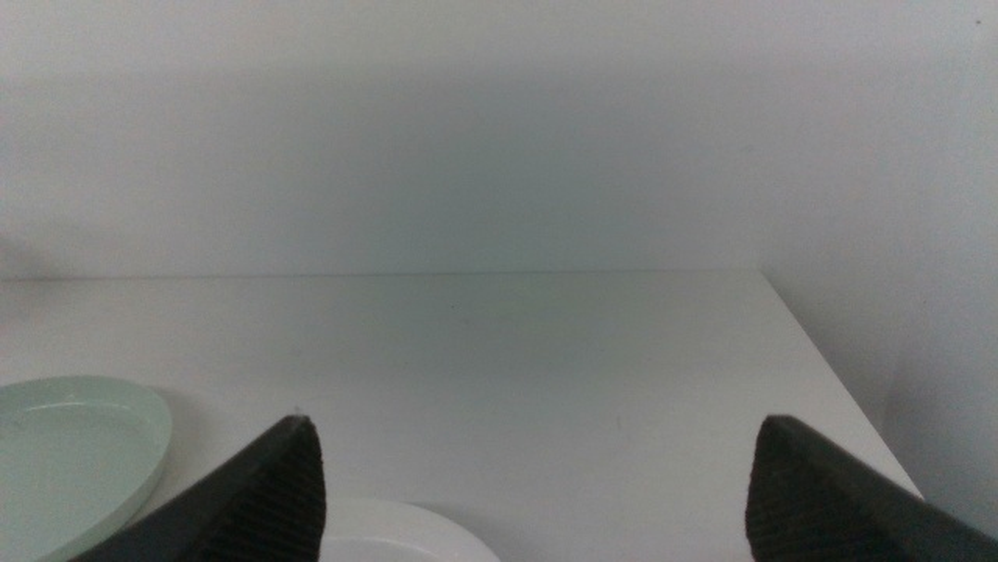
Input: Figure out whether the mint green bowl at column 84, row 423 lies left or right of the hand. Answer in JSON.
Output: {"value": "left"}
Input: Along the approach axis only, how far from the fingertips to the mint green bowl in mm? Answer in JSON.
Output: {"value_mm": 288}
